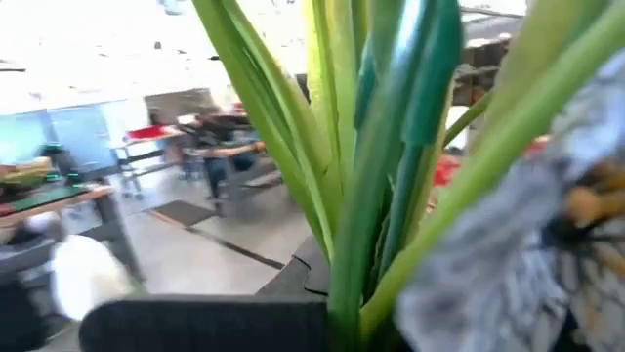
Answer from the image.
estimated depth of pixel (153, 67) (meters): 4.45
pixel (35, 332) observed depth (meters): 2.08
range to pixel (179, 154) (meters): 4.68
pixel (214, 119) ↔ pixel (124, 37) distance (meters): 1.57
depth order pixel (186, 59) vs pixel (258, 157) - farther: pixel (186, 59)
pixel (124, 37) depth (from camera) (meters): 4.15
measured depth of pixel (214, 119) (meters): 4.33
